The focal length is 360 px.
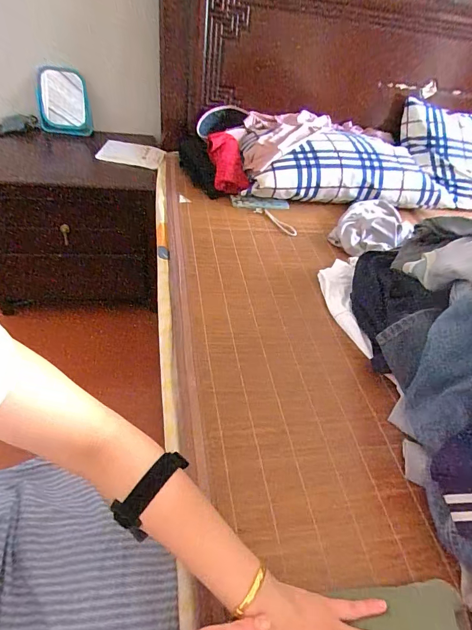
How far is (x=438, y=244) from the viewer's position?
2.372 feet

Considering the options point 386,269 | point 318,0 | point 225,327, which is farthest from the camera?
point 318,0

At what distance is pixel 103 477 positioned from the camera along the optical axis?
1.135 ft

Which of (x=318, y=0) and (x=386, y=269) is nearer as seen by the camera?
(x=386, y=269)

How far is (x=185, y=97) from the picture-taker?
1.420 meters

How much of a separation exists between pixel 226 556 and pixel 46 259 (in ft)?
3.408

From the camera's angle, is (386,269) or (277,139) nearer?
(386,269)

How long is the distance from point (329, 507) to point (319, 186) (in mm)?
807

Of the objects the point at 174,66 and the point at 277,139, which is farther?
the point at 174,66

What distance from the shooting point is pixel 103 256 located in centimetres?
116.5

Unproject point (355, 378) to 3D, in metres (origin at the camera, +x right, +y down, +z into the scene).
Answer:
(0.208, 0.110, 0.630)

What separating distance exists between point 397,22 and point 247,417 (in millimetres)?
1129

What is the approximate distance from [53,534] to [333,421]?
0.402 m

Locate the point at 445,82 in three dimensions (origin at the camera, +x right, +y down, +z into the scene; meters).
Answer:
(0.699, -0.777, 1.210)

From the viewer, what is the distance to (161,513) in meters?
0.365

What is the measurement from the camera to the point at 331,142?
1025mm

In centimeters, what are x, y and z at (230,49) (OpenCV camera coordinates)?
(-2.0, -92.6, 126.3)

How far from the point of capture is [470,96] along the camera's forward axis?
125.5 cm

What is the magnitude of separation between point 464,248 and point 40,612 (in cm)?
76.8

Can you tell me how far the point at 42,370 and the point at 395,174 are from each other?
1.054m

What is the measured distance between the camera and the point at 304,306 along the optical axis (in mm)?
724

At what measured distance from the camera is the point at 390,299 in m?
0.681

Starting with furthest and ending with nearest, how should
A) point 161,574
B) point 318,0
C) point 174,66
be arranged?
point 174,66 > point 318,0 > point 161,574
